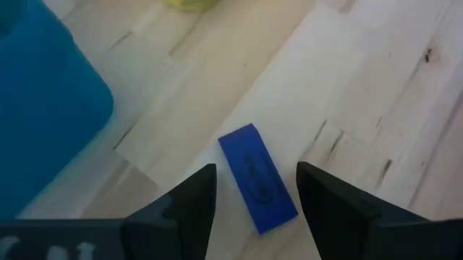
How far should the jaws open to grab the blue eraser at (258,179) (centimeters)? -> 2.0 cm.
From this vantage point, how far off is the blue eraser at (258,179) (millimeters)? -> 112 mm.
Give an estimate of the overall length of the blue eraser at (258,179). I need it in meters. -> 0.050 m.
